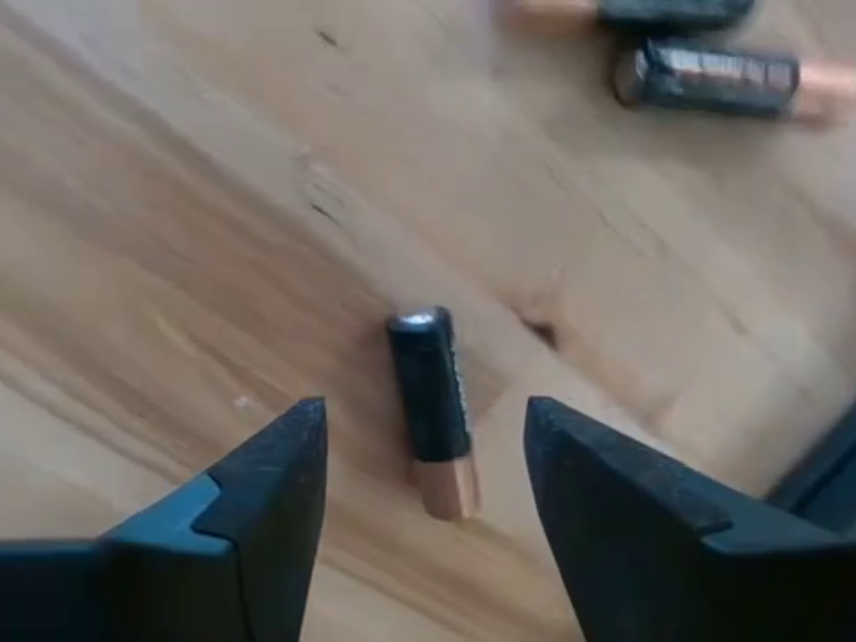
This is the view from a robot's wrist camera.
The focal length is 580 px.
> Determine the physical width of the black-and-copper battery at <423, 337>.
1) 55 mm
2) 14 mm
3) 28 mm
2
